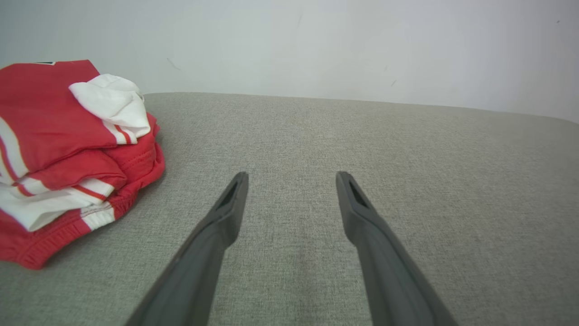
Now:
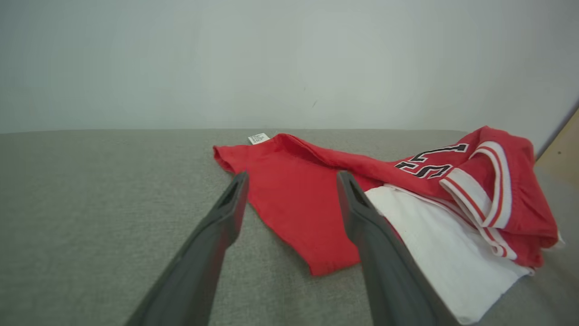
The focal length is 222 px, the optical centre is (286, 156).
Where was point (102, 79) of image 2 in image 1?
[220, 58]
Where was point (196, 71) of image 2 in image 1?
[290, 49]
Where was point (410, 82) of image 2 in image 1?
[500, 52]
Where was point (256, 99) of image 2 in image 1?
[338, 73]
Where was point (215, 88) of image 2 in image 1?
[304, 63]
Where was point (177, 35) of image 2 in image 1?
[278, 19]
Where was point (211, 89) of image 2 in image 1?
[301, 64]
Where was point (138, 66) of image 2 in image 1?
[247, 47]
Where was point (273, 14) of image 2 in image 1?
out of view
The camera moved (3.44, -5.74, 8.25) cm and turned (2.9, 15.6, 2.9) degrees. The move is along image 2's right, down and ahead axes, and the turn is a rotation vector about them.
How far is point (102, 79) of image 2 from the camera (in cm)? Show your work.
Match in image 1: (220, 58)
Lens distortion: too large to triangulate
Depth by eye ≈ 40.2 cm
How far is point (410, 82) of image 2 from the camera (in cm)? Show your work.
Match in image 1: (500, 52)
Lens distortion: too large to triangulate
Depth by eye ≈ 58.8 cm
